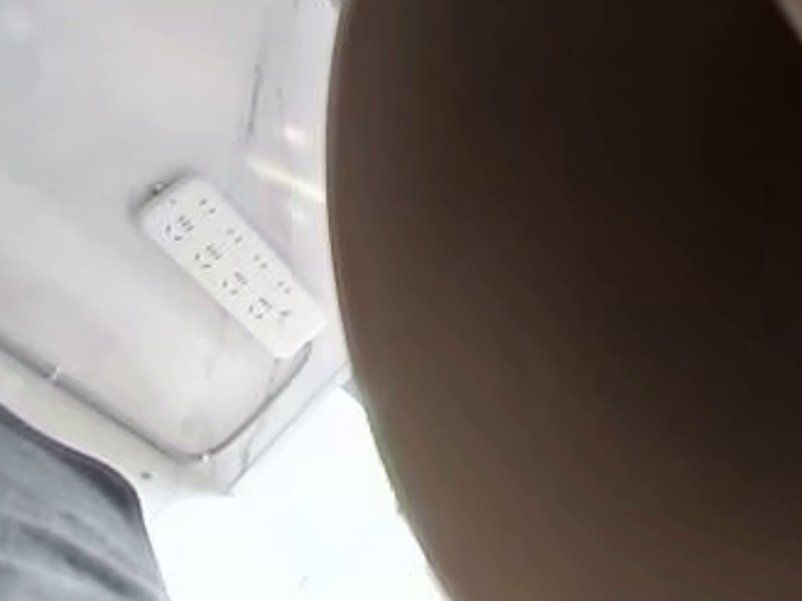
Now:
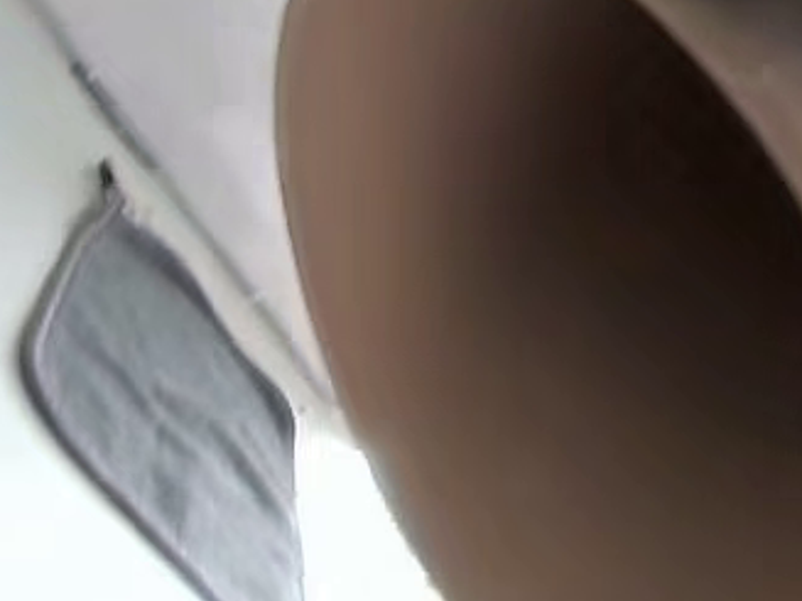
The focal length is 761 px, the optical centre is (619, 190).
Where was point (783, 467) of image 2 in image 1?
[576, 389]
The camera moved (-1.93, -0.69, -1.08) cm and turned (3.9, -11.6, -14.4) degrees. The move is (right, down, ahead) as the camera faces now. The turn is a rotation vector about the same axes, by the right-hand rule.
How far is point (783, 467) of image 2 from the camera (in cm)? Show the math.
In image 1: (576, 389)
Lens distortion: small
Without the rotation = (576, 389) rotated by (-3.9, 11.6, 14.4) degrees = (674, 448)
Parallax in x = 674 − 783 = -109 px
Pixels from centre = 674 − 619 = 55 px
Depth = (focal length × move right − pixels from centre × move ahead) ÷ parallax = (761 × (-1.93) − 55 × (-1.08)) ÷ (-109) = (-1468.73 − (-59.4)) ÷ (-109) = -1409.33 ÷ (-109) = 12.9 cm
